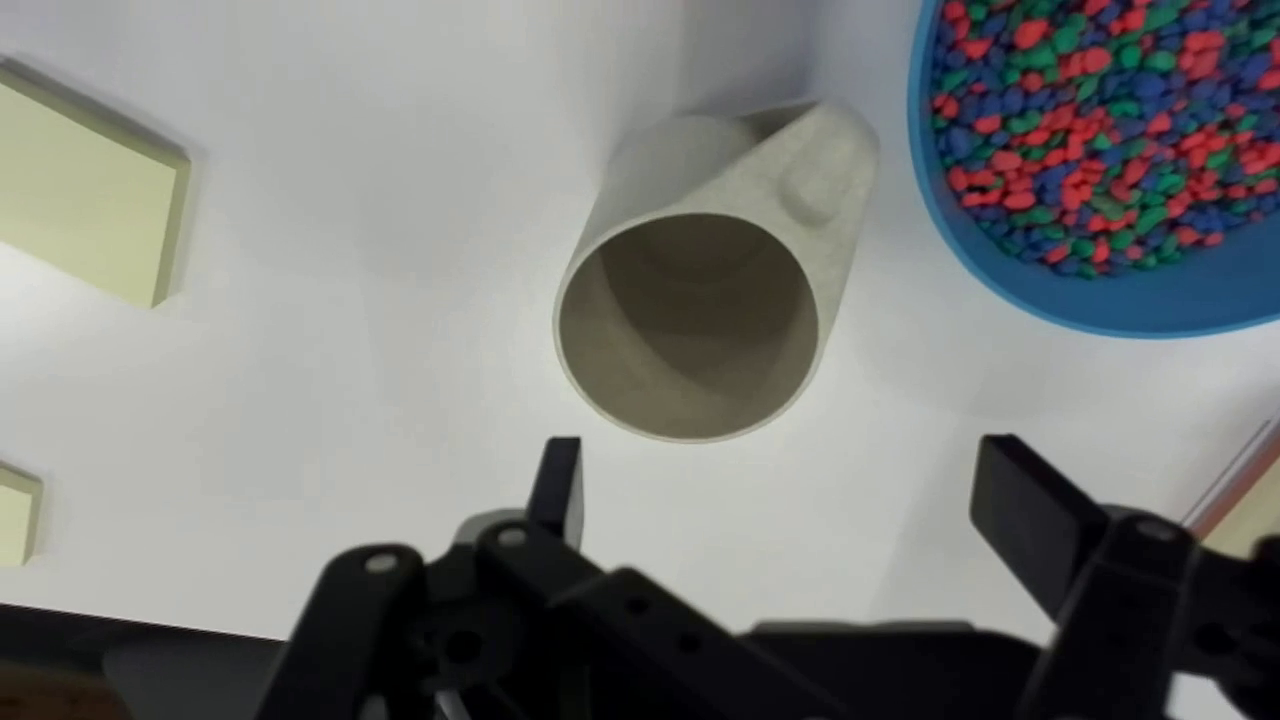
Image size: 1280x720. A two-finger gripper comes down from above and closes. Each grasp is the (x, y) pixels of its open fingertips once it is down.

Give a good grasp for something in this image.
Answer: [[595, 164], [847, 298]]

